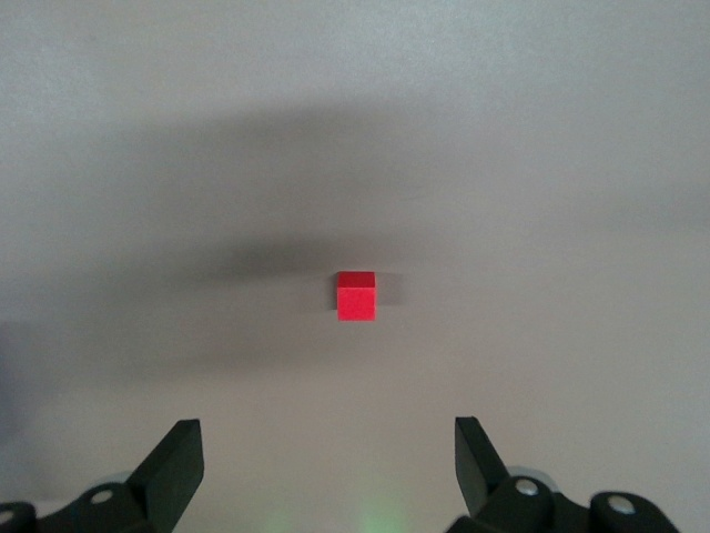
Input: Find the depth of the red cube located at (357, 295). (in millimetres)
Output: 391 mm.
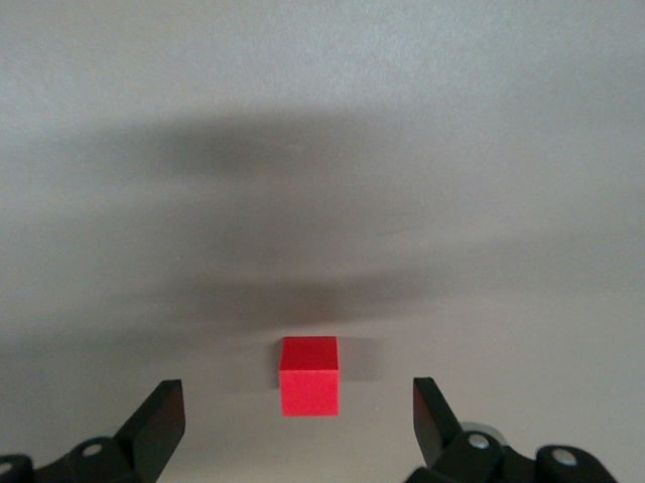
Input: Find the depth of the red cube located at (308, 376). (in millimetres)
Output: 228 mm.
